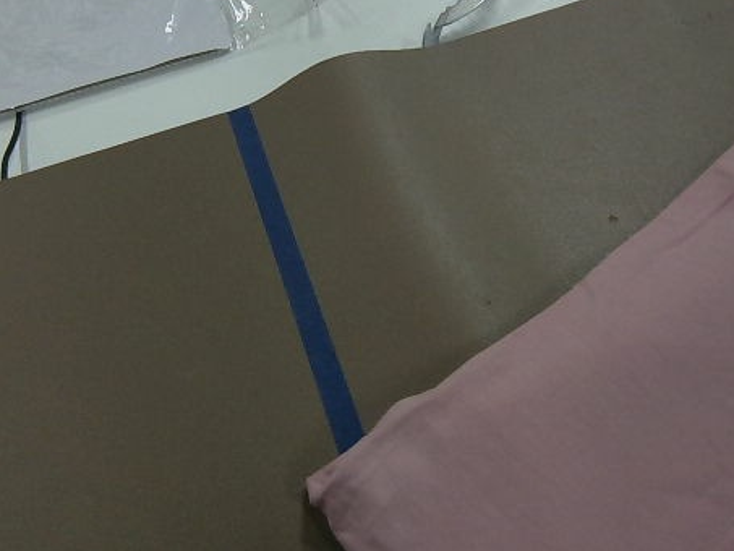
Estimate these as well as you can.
(1) Which is further into the scene, the spot at pixel (704, 524) or the spot at pixel (512, 333)? Return JSON.
Solution: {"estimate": "spot at pixel (512, 333)"}
(2) Need to know if the spot at pixel (117, 354) is further from the camera than the spot at pixel (472, 78). Return JSON.
Solution: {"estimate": false}
(3) Say whether the spot at pixel (148, 60) is located less than 27 inches from the camera that shot this. Return JSON.
Solution: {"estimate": true}
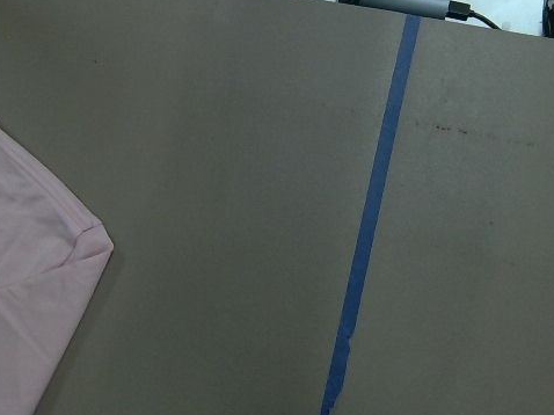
(4) Which is further into the scene, the spot at pixel (2, 6) or the spot at pixel (519, 202)? Return JSON.
Solution: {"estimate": "spot at pixel (2, 6)"}
(5) Say whether the spot at pixel (147, 77) is located less than 30 inches from the camera that shot this. Return JSON.
Solution: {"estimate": true}
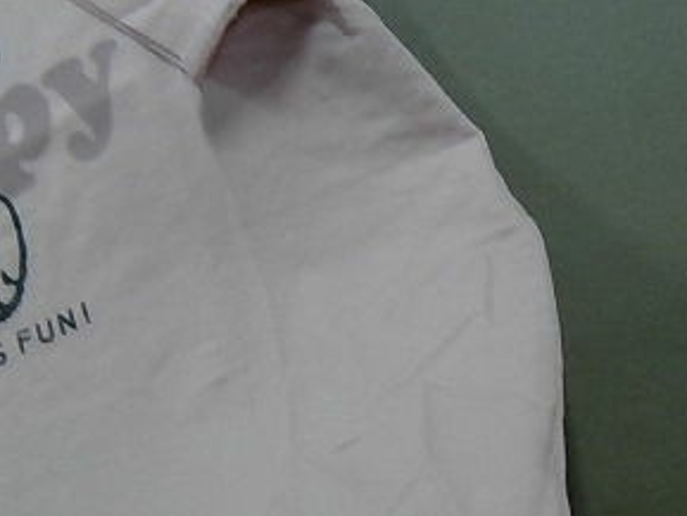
(6) Say whether the spot at pixel (39, 269) is located less than 7 inches from the camera that shot this. Return JSON.
Solution: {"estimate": false}
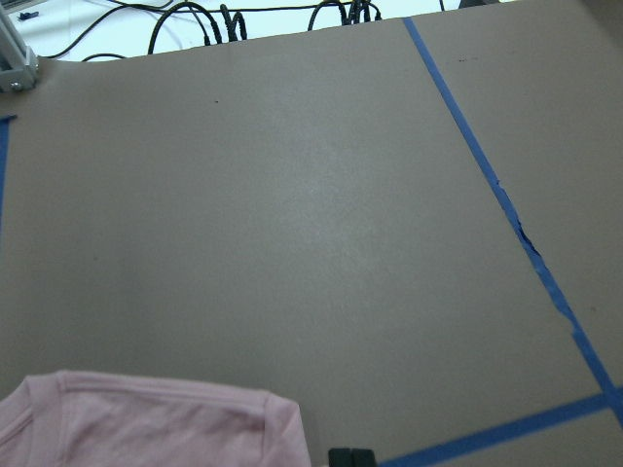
(7) Say whether the spot at pixel (281, 243) is located less than 10 inches from the camera that shot this. Return JSON.
Solution: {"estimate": false}
